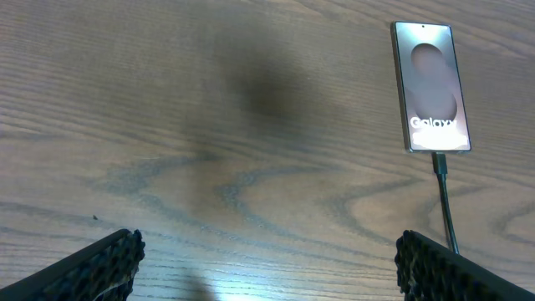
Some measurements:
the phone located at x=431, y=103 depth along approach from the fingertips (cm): 23.0
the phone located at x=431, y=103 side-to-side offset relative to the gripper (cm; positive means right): 18.5
